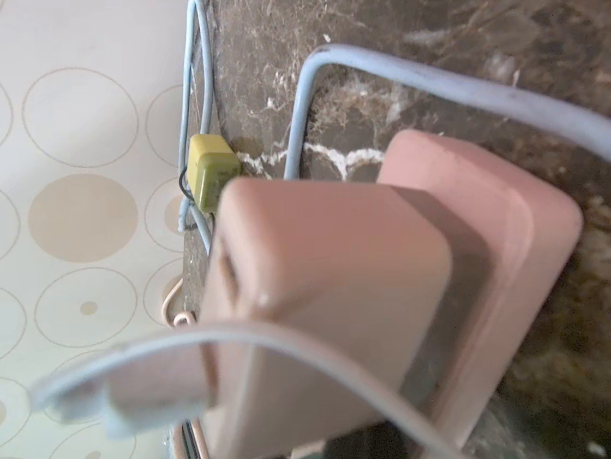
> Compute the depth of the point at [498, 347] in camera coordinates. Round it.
It's 8 cm away.
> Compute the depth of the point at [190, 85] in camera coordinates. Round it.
It's 43 cm away.
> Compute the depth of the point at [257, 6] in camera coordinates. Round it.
It's 24 cm away.
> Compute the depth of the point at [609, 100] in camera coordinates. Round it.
It's 7 cm away.
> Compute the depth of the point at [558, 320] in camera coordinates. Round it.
It's 8 cm away.
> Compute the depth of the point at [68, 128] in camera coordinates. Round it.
It's 46 cm away.
